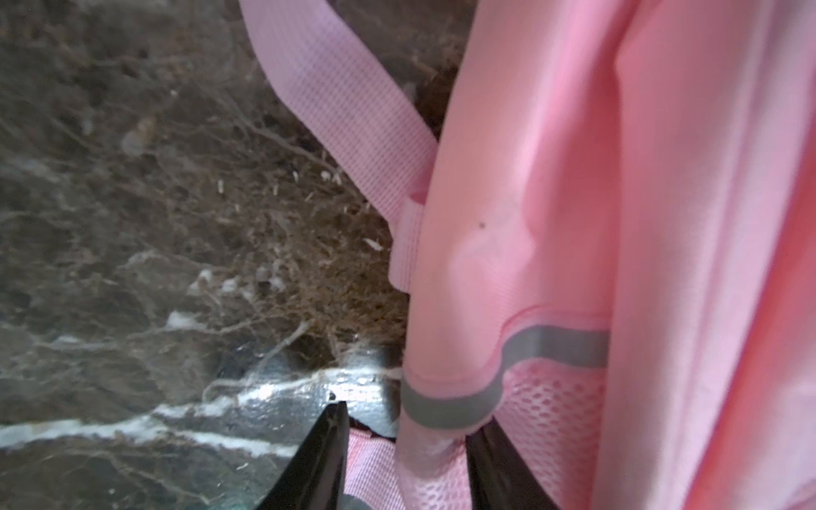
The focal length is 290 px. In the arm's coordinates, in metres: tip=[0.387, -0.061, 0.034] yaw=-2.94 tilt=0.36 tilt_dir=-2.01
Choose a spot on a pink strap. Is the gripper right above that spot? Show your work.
Pink strap: pixel (344, 110)
Spot straight below the gripper: (406, 415)
Offset right in the image ≈ -0.015 m
Offset up in the image ≈ 0.090 m
Image right, in the arm's axes = (cos(yaw), sin(yaw)) = (cos(-2.94), sin(-2.94)) = (-0.980, -0.200)
Image up, in the arm's axes = (-sin(yaw), cos(yaw)) = (0.200, -0.980)
Move = offset right × image right + offset up × image up = -0.015 × (-0.980, -0.200) + 0.090 × (0.200, -0.980) = (0.033, -0.085) m
Target = tip + move = (0.387, -0.061) + (0.033, -0.085) = (0.420, -0.146) m
Distance to move = √(0.033² + (-0.085)²) = 0.091 m
Lined up (within 0.02 m)? 0.091 ≥ 0.02, so no
